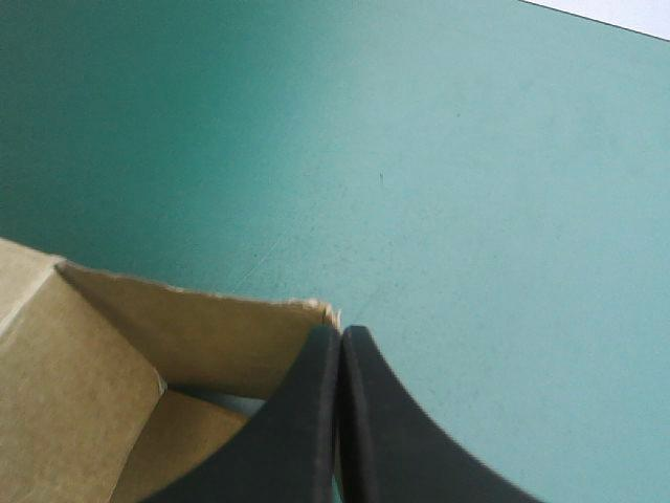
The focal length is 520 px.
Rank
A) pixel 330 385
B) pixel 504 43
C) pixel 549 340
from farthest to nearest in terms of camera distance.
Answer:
1. pixel 504 43
2. pixel 549 340
3. pixel 330 385

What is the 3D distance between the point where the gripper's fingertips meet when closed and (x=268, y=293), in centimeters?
25.9

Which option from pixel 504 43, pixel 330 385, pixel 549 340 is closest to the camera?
pixel 330 385

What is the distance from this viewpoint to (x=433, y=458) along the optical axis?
0.229 ft

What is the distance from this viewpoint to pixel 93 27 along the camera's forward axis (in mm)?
451

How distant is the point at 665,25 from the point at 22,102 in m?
0.563

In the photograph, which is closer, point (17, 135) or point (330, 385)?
point (330, 385)

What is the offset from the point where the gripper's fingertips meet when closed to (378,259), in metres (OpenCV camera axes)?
(0.032, -0.008, 0.267)

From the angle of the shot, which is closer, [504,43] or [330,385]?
[330,385]

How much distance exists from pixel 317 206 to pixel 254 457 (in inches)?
13.25

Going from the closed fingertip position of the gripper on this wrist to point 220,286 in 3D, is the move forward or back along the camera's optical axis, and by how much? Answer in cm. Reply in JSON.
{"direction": "forward", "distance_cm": 25.5}

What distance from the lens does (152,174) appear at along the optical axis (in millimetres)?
406

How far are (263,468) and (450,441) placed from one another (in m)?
0.028

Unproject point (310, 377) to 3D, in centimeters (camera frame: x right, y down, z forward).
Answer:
(-0.4, 2.7, 9.3)

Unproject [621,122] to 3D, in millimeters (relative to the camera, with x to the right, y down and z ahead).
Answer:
(243, -89, 441)

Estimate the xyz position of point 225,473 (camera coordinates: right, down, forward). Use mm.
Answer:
(-13, 31, 65)

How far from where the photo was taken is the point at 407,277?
0.385 metres

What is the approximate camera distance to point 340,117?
432 millimetres

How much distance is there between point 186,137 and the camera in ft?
1.372

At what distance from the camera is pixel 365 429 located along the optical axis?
0.078 meters

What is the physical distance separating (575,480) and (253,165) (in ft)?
1.040

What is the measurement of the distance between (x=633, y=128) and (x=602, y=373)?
0.210 meters

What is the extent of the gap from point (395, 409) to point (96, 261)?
0.348m

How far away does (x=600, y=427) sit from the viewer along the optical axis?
1.159ft

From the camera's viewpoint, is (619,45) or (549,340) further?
(619,45)

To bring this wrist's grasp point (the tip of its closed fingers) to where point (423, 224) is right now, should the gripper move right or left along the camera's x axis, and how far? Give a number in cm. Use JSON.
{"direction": "right", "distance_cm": 6.8}

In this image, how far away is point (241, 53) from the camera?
449 mm
